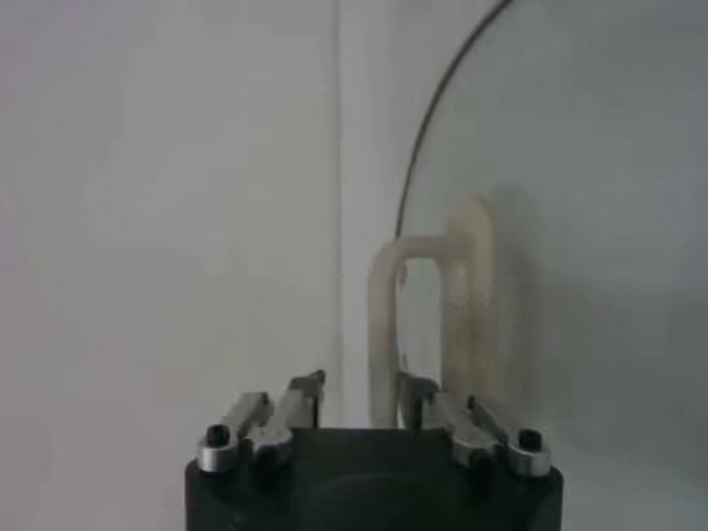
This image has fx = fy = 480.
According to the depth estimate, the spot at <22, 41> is 41.3 cm from the camera.
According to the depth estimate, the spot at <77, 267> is 44.0 cm from the camera.
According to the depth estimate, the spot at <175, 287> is 46.3 cm from the camera.
